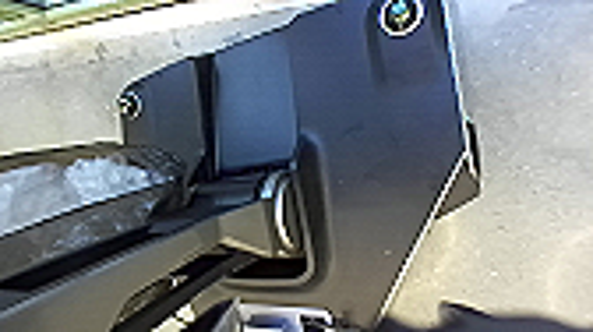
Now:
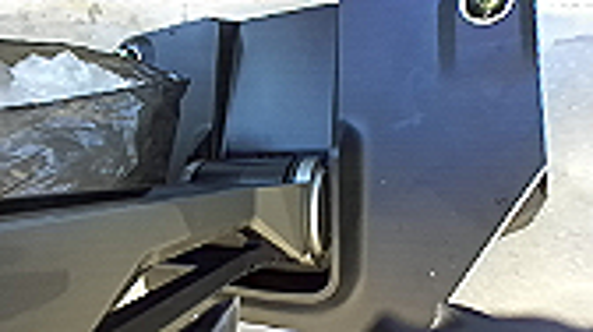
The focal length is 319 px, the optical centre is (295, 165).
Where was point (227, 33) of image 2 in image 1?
[203, 67]
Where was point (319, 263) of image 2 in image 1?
[299, 253]
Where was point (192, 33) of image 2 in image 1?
[175, 73]
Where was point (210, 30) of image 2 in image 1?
[187, 69]
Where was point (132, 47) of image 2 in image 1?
[132, 94]
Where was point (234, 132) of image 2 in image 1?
[224, 152]
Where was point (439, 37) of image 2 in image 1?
[373, 49]
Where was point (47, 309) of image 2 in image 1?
out of view
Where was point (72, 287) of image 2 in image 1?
out of view
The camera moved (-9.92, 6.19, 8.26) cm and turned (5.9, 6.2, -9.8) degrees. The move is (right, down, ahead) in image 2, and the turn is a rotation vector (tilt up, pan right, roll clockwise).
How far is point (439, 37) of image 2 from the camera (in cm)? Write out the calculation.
Match in image 1: (373, 49)
Lens distortion: small
Without the rotation = (373, 49) rotated by (-5.9, -6.2, 9.8) degrees = (350, 98)
Shift in x = 350 - 439 = -89 px
Pixels from centre = 350 - 295 = 55 px
Depth = (focal length * move right - pixels from centre * move ahead) / shift = (319 * (-9.92) - 55 * 8.26) / (-89) = (-3164.48 - 454.3) / (-89) = -3618.78 / (-89) = 40.7 cm
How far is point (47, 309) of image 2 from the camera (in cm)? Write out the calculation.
Match in image 1: out of view, so can't triangulate
Estimated depth ≈ 12.9 cm
